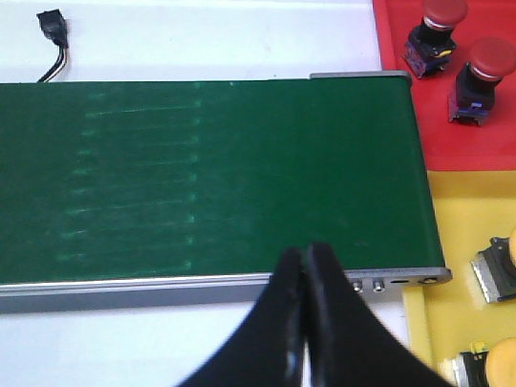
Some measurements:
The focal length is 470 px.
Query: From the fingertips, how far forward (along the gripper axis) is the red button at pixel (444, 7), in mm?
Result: Roughly 311 mm.
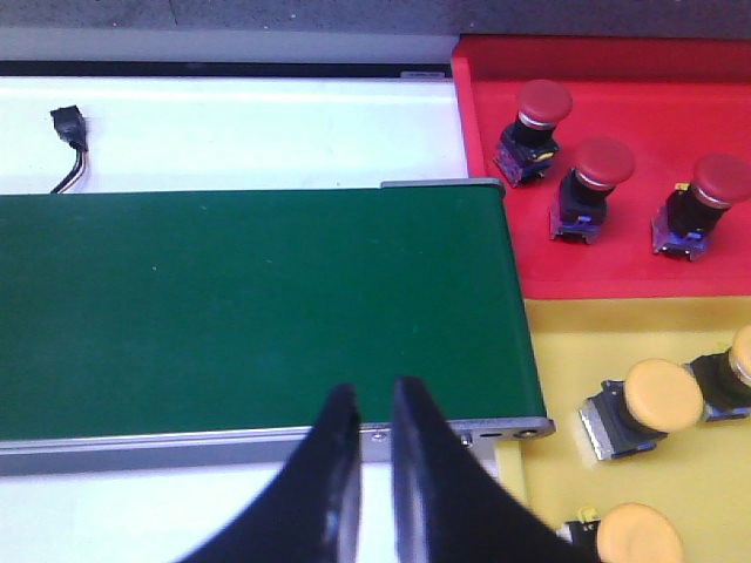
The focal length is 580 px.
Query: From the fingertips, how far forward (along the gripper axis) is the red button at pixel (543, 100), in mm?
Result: Roughly 312 mm.
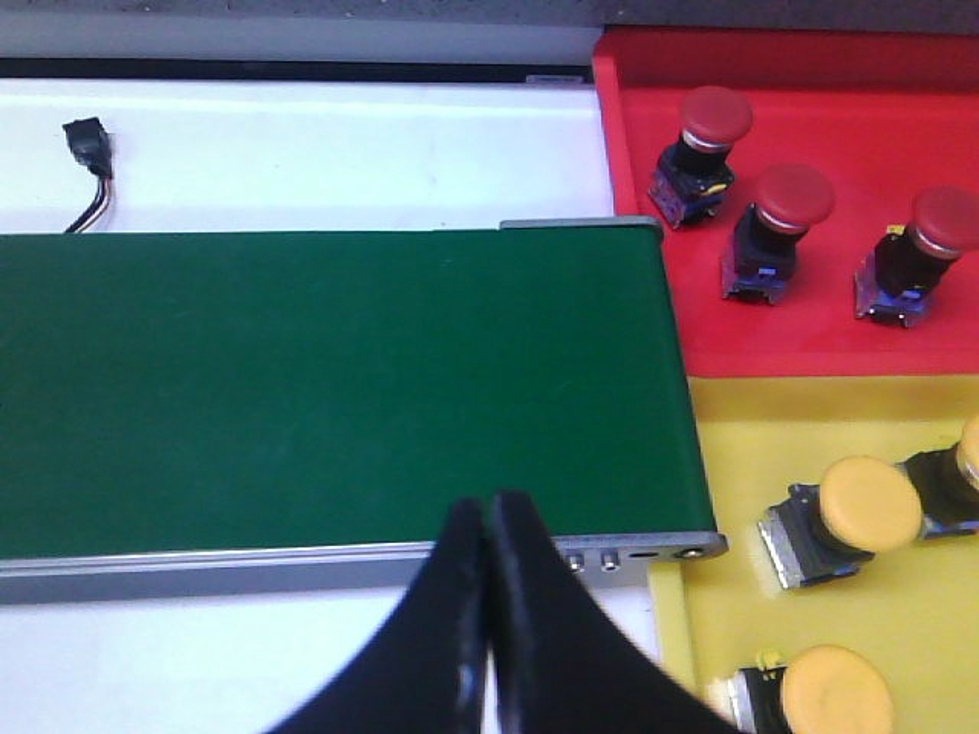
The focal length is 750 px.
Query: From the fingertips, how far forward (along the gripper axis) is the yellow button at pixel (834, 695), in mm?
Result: Roughly 104 mm.
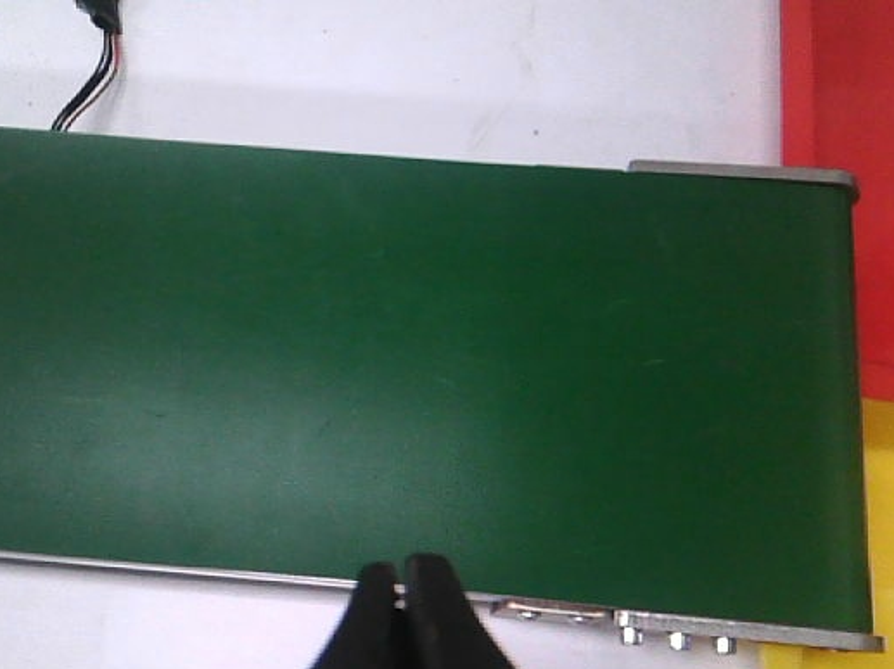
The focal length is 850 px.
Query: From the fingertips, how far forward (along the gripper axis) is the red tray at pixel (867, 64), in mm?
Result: Roughly 315 mm.
